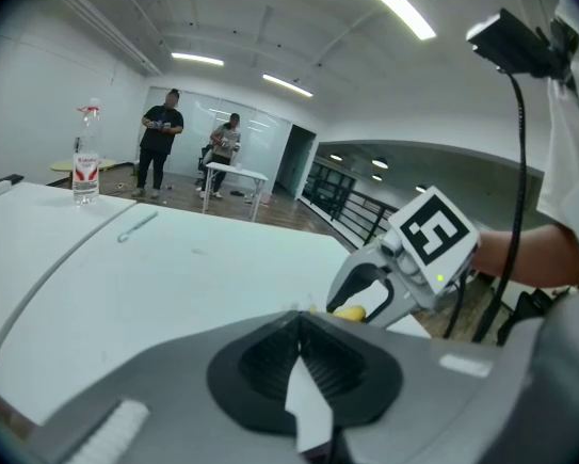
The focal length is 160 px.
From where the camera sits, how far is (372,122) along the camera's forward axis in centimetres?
276.7

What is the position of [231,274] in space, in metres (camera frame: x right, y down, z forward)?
(-0.117, 0.086, 0.309)

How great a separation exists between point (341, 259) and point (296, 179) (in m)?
5.16

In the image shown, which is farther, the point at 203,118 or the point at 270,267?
the point at 203,118

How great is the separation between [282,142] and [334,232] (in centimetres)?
310.2

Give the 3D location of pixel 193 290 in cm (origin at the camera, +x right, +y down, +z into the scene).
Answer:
(-16.4, 9.9, 24.1)

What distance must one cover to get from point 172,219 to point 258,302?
0.36 metres

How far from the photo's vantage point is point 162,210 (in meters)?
0.43

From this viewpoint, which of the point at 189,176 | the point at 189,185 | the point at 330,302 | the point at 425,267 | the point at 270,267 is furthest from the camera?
the point at 189,176

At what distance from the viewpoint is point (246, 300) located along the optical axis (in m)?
0.26

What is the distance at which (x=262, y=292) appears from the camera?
293mm

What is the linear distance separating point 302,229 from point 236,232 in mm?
2384

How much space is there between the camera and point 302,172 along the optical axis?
5.07 metres

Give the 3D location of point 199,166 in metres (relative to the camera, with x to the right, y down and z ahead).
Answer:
(-2.176, -1.588, 3.478)

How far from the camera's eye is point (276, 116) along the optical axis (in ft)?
13.21

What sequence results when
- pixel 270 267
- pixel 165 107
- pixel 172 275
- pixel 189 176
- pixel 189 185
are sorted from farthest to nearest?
1. pixel 189 176
2. pixel 189 185
3. pixel 165 107
4. pixel 270 267
5. pixel 172 275

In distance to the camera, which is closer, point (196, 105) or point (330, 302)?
point (330, 302)

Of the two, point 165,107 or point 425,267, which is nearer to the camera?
point 425,267

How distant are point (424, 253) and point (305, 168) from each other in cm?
527.9

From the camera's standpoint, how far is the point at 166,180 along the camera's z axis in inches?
121.48

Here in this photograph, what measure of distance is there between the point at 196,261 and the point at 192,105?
513.4 centimetres

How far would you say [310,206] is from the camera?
4632mm

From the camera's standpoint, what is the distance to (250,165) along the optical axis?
4453 mm
